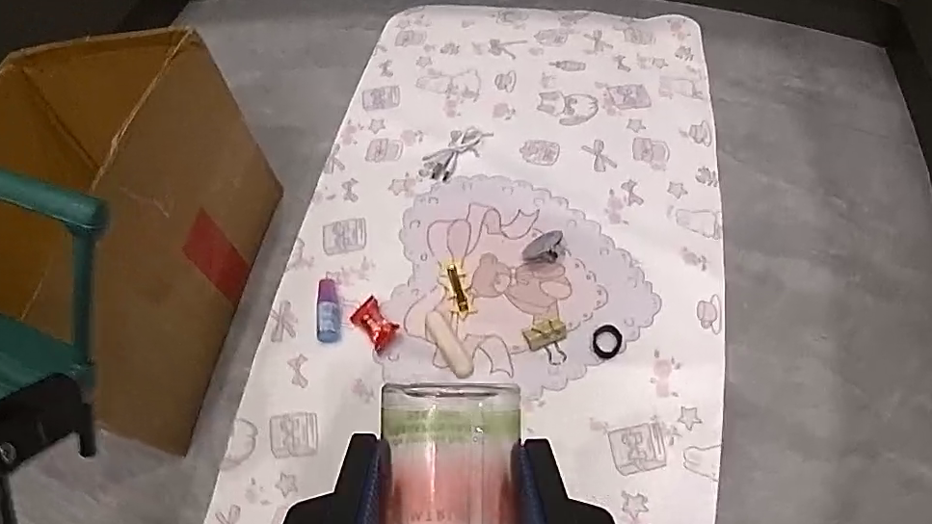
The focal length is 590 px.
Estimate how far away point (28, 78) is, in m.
0.48
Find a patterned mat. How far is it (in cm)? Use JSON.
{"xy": [538, 157], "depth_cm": 56.1}
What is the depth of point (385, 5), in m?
0.72
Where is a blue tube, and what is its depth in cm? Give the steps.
Location: (328, 311)
Endpoints: (330, 278), (330, 343)
Size in pixels = 343 - 278 = 65 px
Actual size ~ 5.8 cm
Depth = focal length * actual size / size in pixels = 590 * 5.8 / 65 = 52.6 cm
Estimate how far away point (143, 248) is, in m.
0.38
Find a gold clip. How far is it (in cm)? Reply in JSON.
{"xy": [461, 287], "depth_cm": 50.1}
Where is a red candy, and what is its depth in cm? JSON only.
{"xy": [376, 323], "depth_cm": 48.9}
